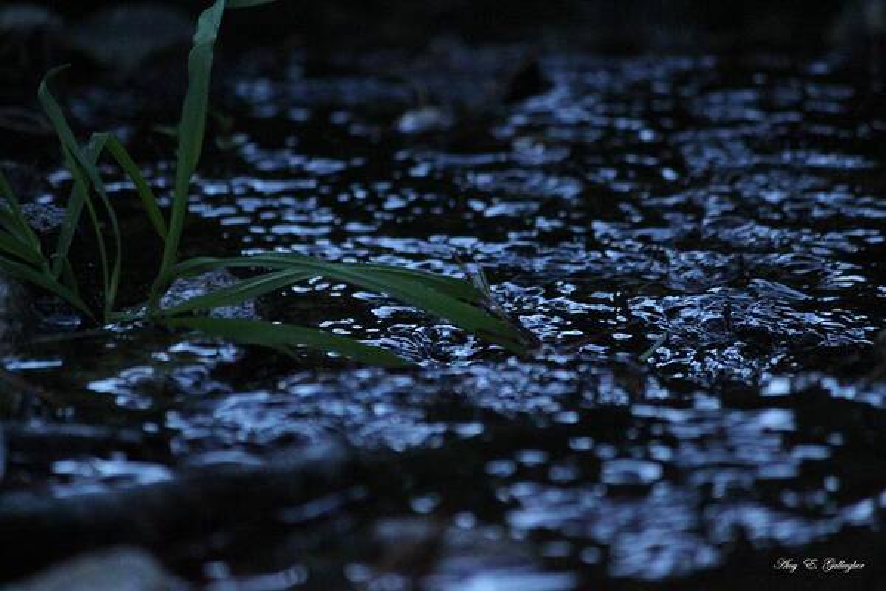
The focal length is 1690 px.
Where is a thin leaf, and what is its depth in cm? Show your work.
Location: (384, 284)
Edges: (177, 266), (520, 331)
Size in the image = sqrt((520 - 177)^2 + (331 - 266)^2) = 349 px
Actual size ≈ 19.0 cm
Distance from the camera = focal length * actual size / size in the image = 1690 * 19.0 / 349 = 92.0 cm
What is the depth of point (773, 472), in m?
0.819
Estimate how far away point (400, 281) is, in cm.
92.4
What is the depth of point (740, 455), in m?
0.832
